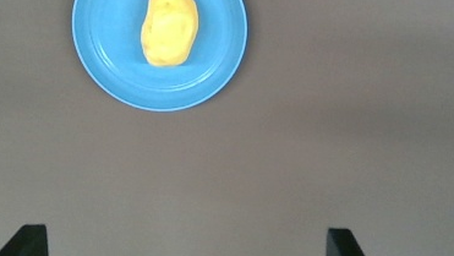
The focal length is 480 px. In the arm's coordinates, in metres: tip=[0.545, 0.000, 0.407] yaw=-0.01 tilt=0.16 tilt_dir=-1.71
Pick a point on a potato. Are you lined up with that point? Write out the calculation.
Potato: at (169, 27)
Going straight down, the gripper lands at: (217, 21)
Error right in the image ≈ -0.050 m
Error up in the image ≈ 0.002 m
Image right, in the arm's axes = (cos(yaw), sin(yaw)) = (cos(-0.01), sin(-0.01)) = (1.000, -0.010)
Image up, in the arm's axes = (-sin(yaw), cos(yaw)) = (0.010, 1.000)
Move = error right × image right + error up × image up = -0.050 × (1.000, -0.010) + 0.002 × (0.010, 1.000) = (-0.050, 0.003) m
New position = tip + move = (0.545, 0.000) + (-0.050, 0.003) = (0.495, 0.003) m
Length of the move = √((-0.050)² + 0.003²) = 0.050 m
Lined up (within 0.02 m)? 0.050 ≥ 0.02, so no
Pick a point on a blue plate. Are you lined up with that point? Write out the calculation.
Blue plate: at (110, 7)
Going straight down, the gripper lands at: (217, 21)
Error right in the image ≈ -0.123 m
Error up in the image ≈ 0.018 m
Image right, in the arm's axes = (cos(yaw), sin(yaw)) = (cos(-0.01), sin(-0.01)) = (1.000, -0.010)
Image up, in the arm's axes = (-sin(yaw), cos(yaw)) = (0.010, 1.000)
Move = error right × image right + error up × image up = -0.123 × (1.000, -0.010) + 0.018 × (0.010, 1.000) = (-0.123, 0.019) m
New position = tip + move = (0.545, 0.000) + (-0.123, 0.019) = (0.422, 0.019) m
Length of the move = √((-0.123)² + 0.019²) = 0.124 m
Lined up (within 0.02 m)? 0.124 ≥ 0.02, so no
